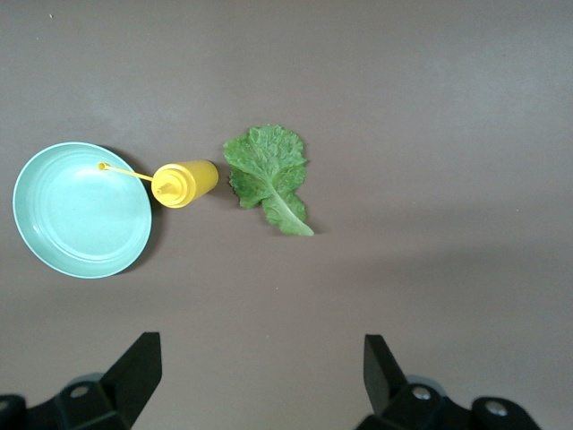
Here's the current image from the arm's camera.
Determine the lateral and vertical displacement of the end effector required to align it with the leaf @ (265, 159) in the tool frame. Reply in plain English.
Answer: 1.9 cm to the left and 10.2 cm up in the gripper frame.
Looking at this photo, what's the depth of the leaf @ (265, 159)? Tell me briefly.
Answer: It's roughly 49.0 cm from the lens.
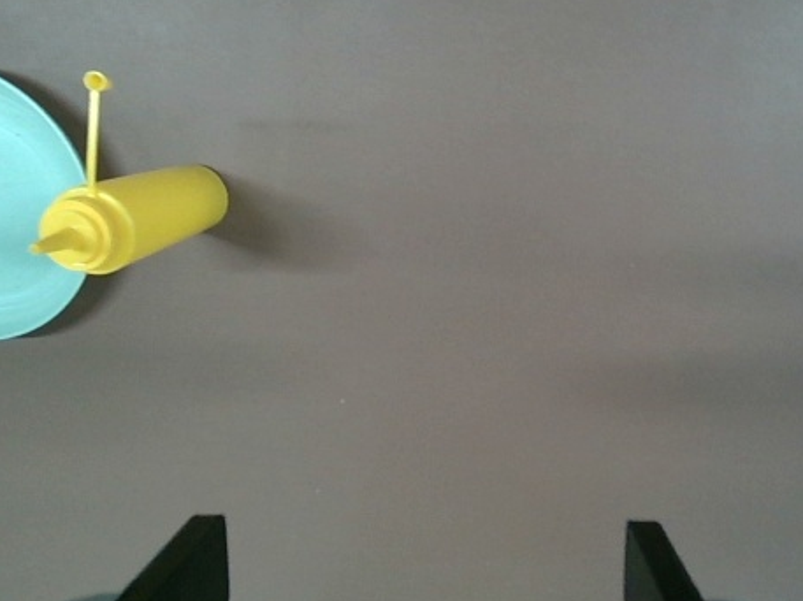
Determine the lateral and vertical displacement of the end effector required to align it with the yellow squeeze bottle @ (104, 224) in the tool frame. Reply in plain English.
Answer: 17.9 cm to the left and 7.1 cm up in the gripper frame.
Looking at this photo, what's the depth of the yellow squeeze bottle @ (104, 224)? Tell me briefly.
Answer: It's roughly 34.7 cm from the lens.
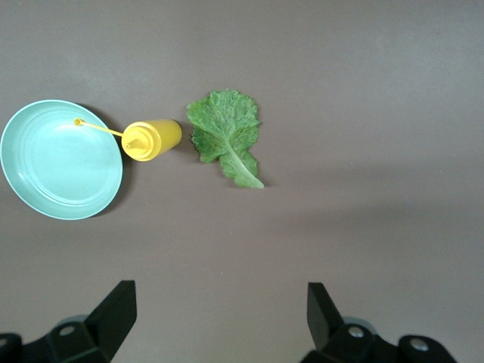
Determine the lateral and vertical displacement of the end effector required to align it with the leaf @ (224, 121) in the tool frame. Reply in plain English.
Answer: 1.8 cm to the left and 12.2 cm up in the gripper frame.
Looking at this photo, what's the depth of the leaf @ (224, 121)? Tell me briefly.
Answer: It's roughly 47.0 cm from the lens.
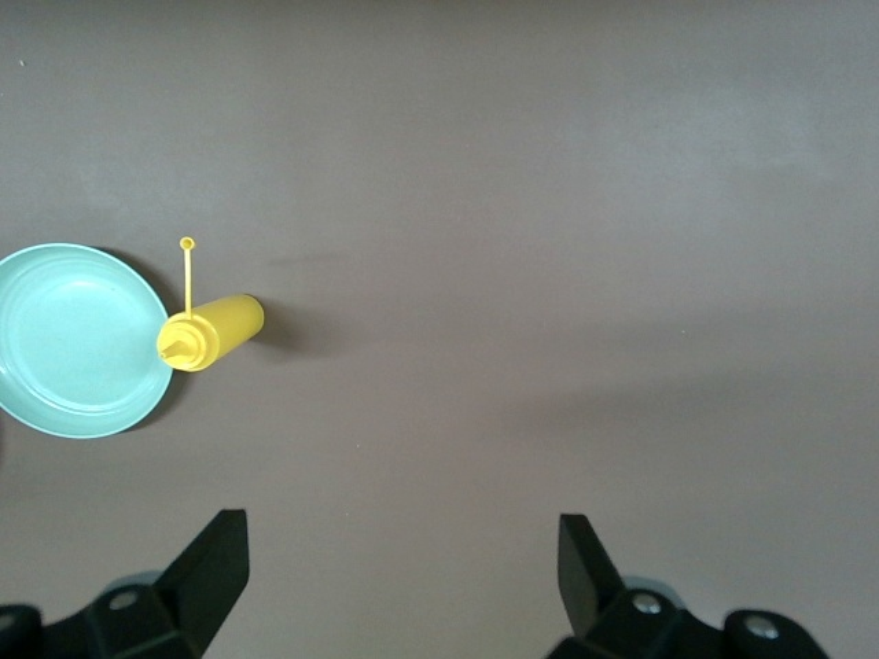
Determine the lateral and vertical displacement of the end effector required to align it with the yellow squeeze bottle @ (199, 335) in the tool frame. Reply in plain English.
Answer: 17.5 cm to the left and 2.8 cm up in the gripper frame.
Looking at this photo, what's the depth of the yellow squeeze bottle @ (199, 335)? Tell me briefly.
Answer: It's roughly 40.9 cm from the lens.
